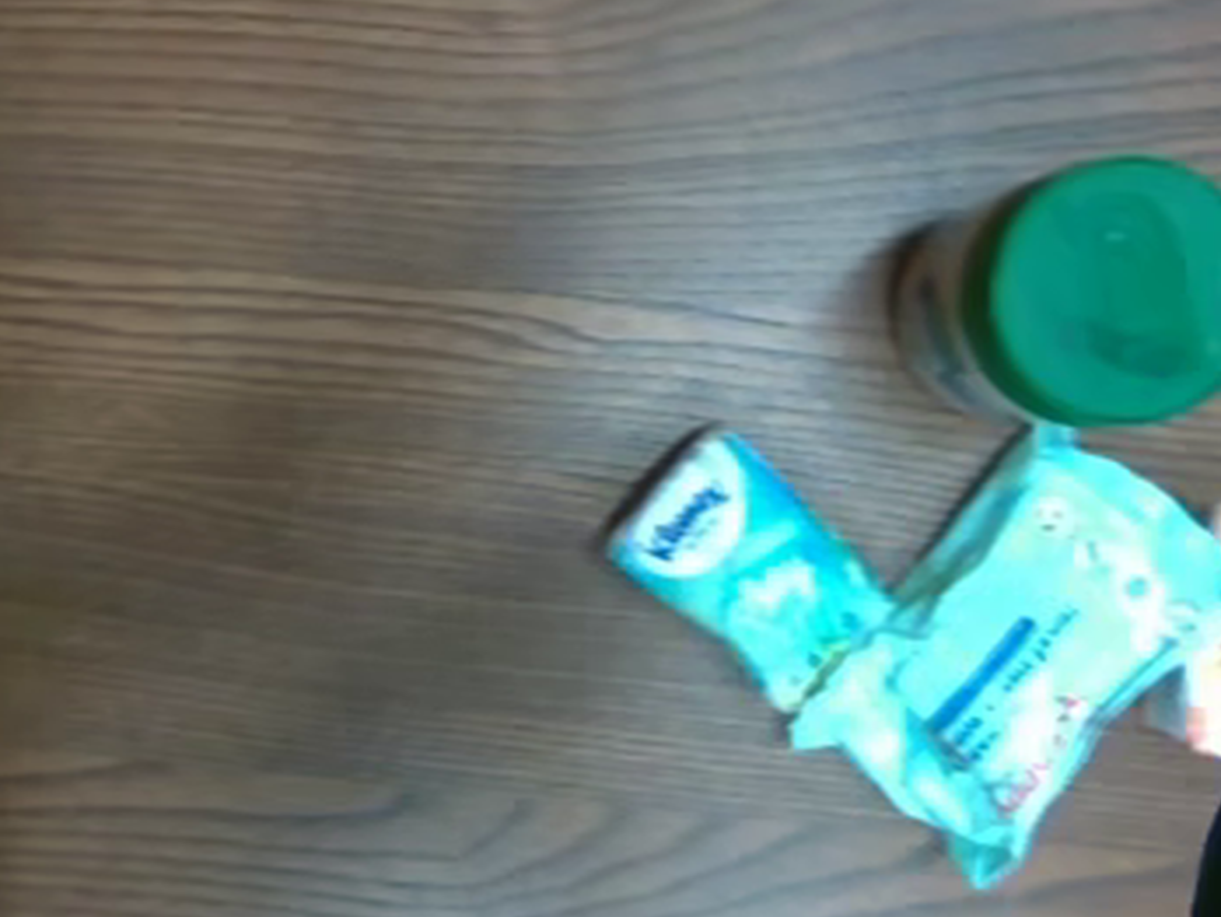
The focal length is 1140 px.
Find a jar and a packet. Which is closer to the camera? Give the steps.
Jar: pixel (1079, 295), depth: about 27.0 cm
Packet: pixel (718, 540), depth: about 32.9 cm
Comparison: 27.0 < 32.9
Closer: jar
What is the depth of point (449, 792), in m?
0.371
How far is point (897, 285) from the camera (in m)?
0.355
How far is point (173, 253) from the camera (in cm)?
36.6
